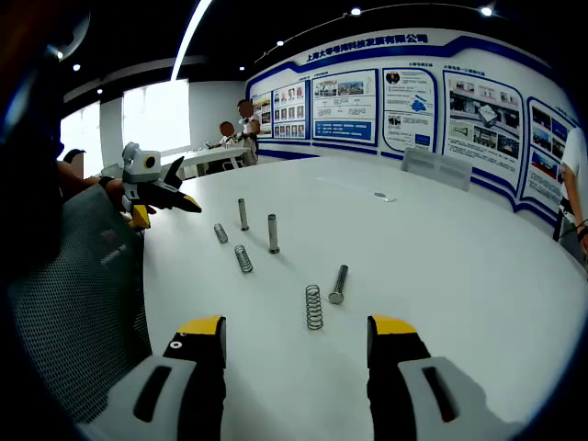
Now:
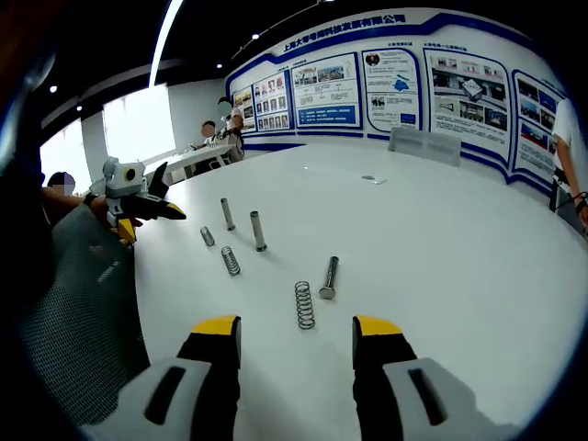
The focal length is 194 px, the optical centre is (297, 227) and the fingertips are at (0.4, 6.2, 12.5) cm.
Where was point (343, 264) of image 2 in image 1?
[352, 272]
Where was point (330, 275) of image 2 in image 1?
[339, 281]
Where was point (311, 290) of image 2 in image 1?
[321, 294]
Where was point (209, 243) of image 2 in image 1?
[222, 239]
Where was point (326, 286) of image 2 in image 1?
[335, 291]
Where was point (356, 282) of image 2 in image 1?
[363, 290]
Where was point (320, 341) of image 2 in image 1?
[326, 343]
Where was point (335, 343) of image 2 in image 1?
[341, 345]
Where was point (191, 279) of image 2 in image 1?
[202, 273]
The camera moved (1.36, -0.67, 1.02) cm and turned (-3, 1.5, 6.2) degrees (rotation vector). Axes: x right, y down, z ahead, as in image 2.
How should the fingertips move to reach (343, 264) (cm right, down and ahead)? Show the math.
In image 1: (352, 272)
Lens distortion: small
Corrected for the turn = (352, 272) rotated by (3, -1.5, -6.2) degrees = (350, 255)
Disparity in y = 255 - 264 = -9 px, too small to triangulate
Depth by eye ~ 23.5 cm
Right of the camera ~ 5.8 cm
Down from the camera ~ 4.6 cm
Offset = (right, down, depth) - fingertips = (5.8, 4.6, 23.5) - (0.4, 6.2, 12.5) = (5.4, -1.6, 11.0) cm
Between the fingers? no
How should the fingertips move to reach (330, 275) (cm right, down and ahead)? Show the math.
In image 1: (339, 281)
Lens distortion: too large to triangulate
Depth by eye ~ 20.8 cm
Right of the camera ~ 3.7 cm
Down from the camera ~ 5.3 cm
Offset = (right, down, depth) - fingertips = (3.7, 5.3, 20.8) - (0.4, 6.2, 12.5) = (3.3, -0.9, 8.3) cm
Between the fingers? no
